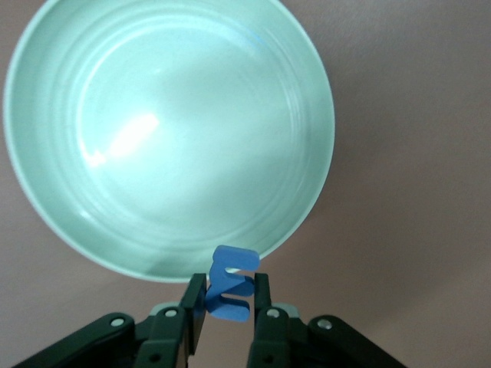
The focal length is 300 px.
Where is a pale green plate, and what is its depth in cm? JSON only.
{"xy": [169, 138], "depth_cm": 20.6}
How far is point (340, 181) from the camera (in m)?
0.24
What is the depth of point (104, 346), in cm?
9.8
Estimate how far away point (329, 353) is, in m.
0.10
